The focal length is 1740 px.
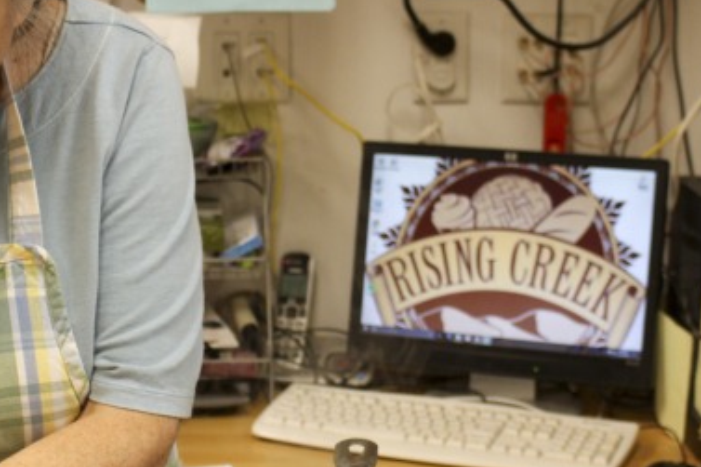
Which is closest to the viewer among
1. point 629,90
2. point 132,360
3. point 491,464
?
point 132,360

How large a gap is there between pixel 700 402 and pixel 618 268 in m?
0.23

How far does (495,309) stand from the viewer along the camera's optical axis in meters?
2.34

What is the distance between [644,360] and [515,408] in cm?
18

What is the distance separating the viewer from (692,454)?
2207mm

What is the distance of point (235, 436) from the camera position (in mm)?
2245

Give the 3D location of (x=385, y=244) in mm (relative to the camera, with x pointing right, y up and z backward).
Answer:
(48, -15, -2383)

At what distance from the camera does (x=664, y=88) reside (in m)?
2.53

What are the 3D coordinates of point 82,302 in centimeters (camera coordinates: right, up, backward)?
(-22, -6, -140)

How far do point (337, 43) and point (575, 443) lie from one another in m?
0.69

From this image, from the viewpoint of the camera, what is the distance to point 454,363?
7.71 feet

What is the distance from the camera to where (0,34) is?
4.29 ft

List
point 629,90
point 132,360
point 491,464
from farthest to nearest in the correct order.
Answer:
point 629,90
point 491,464
point 132,360

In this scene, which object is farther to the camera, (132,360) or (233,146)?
(233,146)

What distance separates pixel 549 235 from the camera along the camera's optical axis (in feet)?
7.63

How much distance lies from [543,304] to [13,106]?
1080 mm

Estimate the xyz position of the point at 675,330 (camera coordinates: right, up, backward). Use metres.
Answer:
(0.42, -0.12, -2.25)

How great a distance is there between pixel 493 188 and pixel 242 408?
45cm

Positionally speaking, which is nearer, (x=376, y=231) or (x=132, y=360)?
(x=132, y=360)

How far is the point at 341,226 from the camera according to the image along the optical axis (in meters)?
2.54

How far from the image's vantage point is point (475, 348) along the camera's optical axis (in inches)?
92.0

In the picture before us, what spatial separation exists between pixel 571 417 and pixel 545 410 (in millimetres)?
65

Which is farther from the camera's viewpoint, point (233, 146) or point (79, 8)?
point (233, 146)
